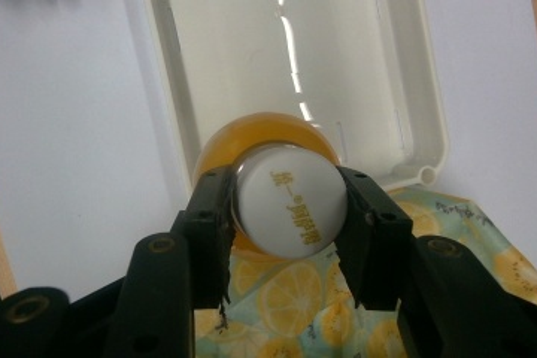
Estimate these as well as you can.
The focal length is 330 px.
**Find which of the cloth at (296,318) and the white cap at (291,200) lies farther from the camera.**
In terms of distance to the camera, between the cloth at (296,318) and the white cap at (291,200) the larger belongs to the cloth.

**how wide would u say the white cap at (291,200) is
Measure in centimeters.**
The breadth of the white cap at (291,200) is about 3.1 centimeters.

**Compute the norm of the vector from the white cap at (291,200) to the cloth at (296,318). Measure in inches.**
The estimated distance from the cloth at (296,318) to the white cap at (291,200) is 4.8 inches.

